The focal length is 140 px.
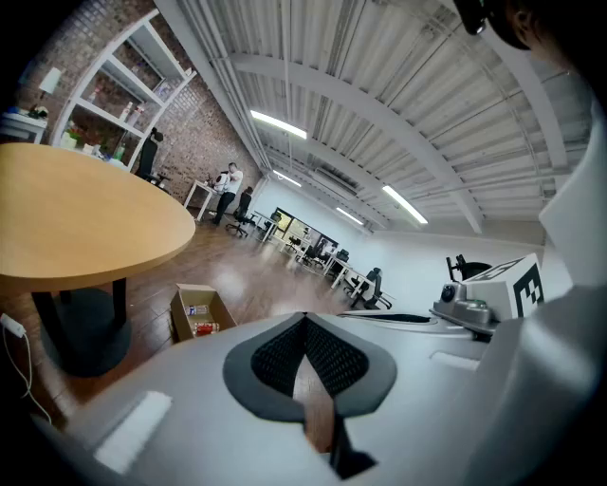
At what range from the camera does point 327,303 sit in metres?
2.672

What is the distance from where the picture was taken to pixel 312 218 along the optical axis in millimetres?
5746

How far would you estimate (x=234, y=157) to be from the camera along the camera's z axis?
150.76 inches

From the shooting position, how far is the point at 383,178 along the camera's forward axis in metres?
2.976

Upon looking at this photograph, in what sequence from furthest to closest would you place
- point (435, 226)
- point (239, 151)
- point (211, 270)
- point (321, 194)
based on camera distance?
point (321, 194) → point (239, 151) → point (435, 226) → point (211, 270)

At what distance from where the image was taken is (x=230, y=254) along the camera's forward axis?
2300 mm

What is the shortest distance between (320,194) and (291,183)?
4.118 feet

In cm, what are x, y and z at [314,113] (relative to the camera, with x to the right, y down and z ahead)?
(23.9, -247.7, 221.5)

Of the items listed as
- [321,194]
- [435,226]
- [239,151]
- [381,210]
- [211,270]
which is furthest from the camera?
[321,194]

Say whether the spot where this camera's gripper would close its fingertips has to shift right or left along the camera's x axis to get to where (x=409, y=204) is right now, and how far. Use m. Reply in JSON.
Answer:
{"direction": "right", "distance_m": 2.014}

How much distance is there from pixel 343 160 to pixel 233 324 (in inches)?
144.44

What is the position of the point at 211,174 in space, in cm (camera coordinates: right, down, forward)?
(-245.7, -184.7, 333.1)

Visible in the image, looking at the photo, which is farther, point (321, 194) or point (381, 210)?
point (321, 194)

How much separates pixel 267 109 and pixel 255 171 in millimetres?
3382

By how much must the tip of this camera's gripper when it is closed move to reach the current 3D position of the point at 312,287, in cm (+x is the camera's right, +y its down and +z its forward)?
(22.7, 96.8, 301.7)

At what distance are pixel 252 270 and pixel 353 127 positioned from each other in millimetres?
3086

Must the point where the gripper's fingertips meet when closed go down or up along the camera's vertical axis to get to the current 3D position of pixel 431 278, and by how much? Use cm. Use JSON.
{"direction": "down", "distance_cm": 78.8}

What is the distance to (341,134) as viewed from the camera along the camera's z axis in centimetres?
244.2

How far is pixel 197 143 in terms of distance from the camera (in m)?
2.296

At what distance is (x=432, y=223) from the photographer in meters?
2.976

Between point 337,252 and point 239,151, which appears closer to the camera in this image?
point 239,151

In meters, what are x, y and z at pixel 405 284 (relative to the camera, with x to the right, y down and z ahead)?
(2.703, 1.116, 3.195)

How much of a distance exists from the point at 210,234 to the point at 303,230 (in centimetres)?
367.7

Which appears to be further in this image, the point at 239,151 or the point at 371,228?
the point at 371,228

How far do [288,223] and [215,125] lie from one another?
4.047 metres

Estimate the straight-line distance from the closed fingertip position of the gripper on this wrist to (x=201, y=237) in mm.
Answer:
2729

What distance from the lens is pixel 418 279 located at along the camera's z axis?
2.878m
